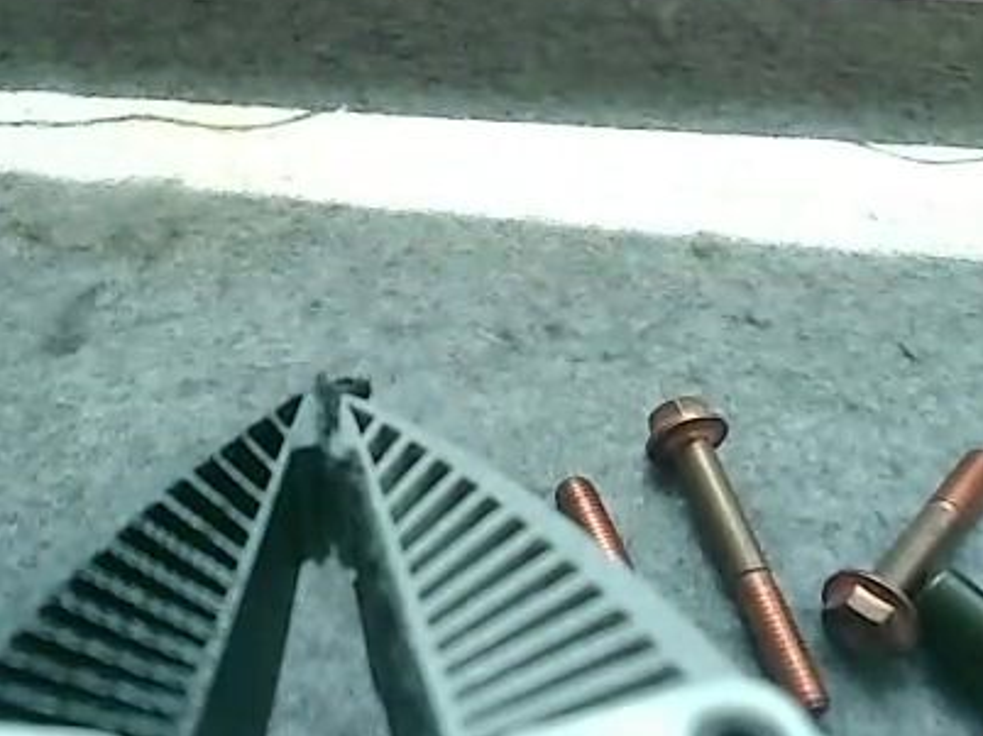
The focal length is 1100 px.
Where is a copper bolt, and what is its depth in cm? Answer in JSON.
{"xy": [685, 426], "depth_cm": 26.8}
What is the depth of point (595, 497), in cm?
26.1
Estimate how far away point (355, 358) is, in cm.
29.6
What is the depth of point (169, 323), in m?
0.30
